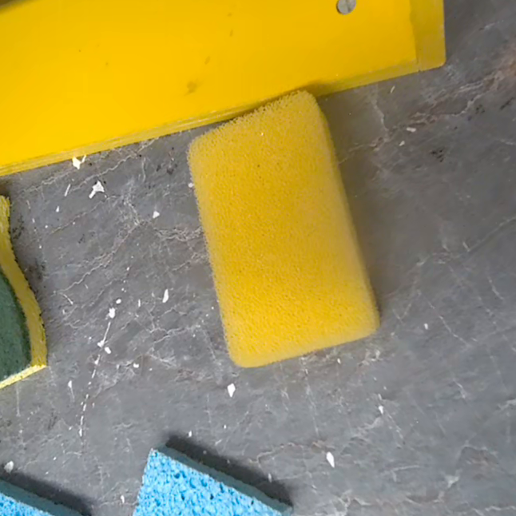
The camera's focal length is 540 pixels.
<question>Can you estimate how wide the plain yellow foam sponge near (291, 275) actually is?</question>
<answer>Something like 7.1 cm.</answer>
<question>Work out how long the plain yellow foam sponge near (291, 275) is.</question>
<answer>I'd put the plain yellow foam sponge near (291, 275) at 11.3 cm.</answer>
